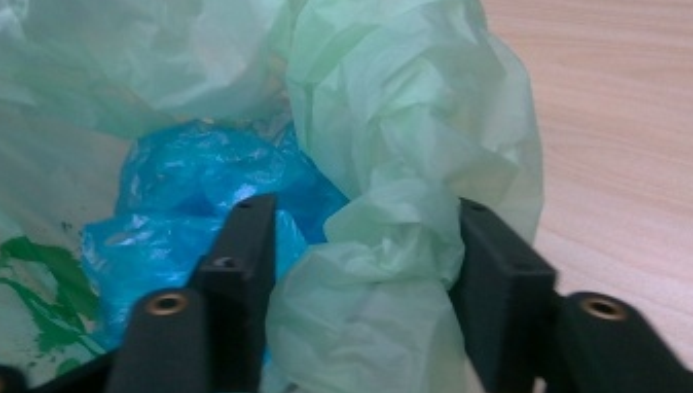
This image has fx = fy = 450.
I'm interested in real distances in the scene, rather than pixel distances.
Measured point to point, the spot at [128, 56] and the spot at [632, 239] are 24 centimetres apart.
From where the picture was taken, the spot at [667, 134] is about 25 centimetres away.
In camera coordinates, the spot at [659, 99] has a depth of 26 centimetres.
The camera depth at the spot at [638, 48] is 29 centimetres.
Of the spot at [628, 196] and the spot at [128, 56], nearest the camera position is the spot at [128, 56].
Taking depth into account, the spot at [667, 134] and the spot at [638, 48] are 7 centimetres apart.
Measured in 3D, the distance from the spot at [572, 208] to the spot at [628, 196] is 3 centimetres.
